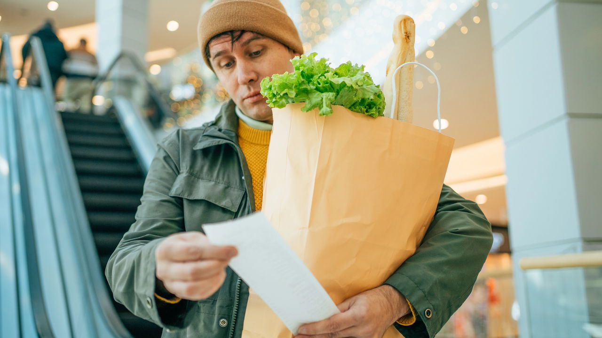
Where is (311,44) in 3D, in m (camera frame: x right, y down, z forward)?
(0.16, -1.96, 7.65)

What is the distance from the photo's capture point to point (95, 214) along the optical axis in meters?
5.01

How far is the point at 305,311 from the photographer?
93 centimetres

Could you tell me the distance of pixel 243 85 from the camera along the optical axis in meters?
1.42

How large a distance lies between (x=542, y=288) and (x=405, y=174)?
196 cm

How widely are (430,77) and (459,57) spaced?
40 cm

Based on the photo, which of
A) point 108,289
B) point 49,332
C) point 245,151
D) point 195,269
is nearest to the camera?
point 195,269

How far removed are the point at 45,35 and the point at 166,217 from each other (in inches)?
391

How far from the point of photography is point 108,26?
37.8 ft

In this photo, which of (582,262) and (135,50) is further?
(135,50)

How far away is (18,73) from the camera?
1154 cm

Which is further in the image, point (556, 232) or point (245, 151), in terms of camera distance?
point (556, 232)

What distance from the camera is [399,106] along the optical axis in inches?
44.9

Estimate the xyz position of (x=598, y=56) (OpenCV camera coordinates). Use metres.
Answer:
(1.85, -0.70, 3.02)

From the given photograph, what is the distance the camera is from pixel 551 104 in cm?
308

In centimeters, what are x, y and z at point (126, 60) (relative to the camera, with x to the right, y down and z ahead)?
(-328, -204, 913)

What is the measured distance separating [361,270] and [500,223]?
1665 cm

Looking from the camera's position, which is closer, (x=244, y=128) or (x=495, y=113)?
(x=244, y=128)

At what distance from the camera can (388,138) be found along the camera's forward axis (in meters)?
1.05

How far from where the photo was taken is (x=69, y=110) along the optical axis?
971 cm

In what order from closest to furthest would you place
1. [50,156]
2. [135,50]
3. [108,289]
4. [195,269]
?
[195,269], [108,289], [50,156], [135,50]

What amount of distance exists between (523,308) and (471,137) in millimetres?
6134

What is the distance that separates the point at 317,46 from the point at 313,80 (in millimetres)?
6509
